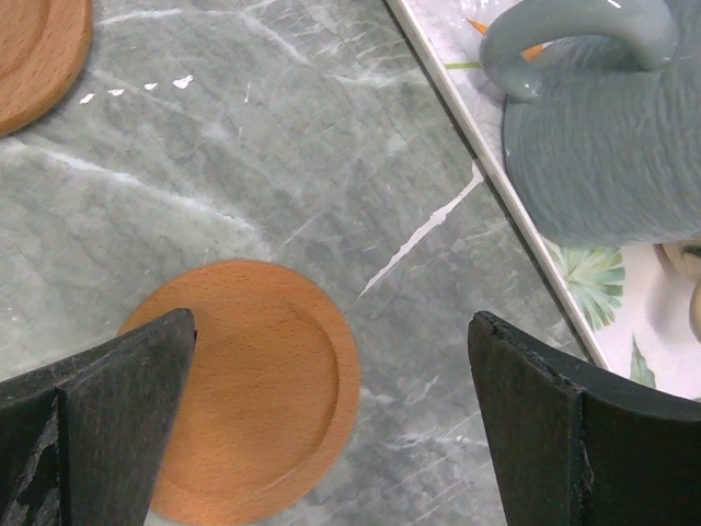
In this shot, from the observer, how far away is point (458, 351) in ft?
0.706

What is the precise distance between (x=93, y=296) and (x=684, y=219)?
0.206m

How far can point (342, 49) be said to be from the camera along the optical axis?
0.189 meters

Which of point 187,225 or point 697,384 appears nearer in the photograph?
point 187,225

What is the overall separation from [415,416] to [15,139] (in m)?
0.175

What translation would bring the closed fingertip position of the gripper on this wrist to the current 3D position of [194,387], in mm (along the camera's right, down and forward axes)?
(-44, 22, 4)

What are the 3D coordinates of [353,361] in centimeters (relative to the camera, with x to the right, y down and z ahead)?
(0.1, 3.6, 17.3)

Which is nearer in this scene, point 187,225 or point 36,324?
point 36,324

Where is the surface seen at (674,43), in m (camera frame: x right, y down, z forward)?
(0.104, -0.070, 0.151)

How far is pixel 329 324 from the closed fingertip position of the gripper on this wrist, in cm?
2.1

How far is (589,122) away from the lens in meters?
0.179

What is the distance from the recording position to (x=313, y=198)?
0.598ft

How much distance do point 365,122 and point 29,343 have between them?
0.141m

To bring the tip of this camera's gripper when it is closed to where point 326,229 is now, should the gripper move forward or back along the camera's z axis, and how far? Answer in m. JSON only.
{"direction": "forward", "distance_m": 0.036}

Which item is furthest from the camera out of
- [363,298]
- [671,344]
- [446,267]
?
[671,344]

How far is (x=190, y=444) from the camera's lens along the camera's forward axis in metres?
0.152

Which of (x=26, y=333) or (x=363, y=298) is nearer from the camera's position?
(x=26, y=333)

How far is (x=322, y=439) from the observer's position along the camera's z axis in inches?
6.57

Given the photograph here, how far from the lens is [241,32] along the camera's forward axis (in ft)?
0.557

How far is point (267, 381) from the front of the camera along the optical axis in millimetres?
162

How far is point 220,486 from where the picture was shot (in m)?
0.155

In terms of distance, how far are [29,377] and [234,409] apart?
0.249ft

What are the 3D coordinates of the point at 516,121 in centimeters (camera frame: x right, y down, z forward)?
(7.3, -6.2, 20.8)

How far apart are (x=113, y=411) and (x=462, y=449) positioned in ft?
0.535

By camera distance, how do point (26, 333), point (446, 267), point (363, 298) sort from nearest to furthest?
1. point (26, 333)
2. point (363, 298)
3. point (446, 267)

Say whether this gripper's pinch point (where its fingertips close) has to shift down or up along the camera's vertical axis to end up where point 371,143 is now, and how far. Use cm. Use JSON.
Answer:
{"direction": "up", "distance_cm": 6.7}

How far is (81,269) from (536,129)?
7.07 inches
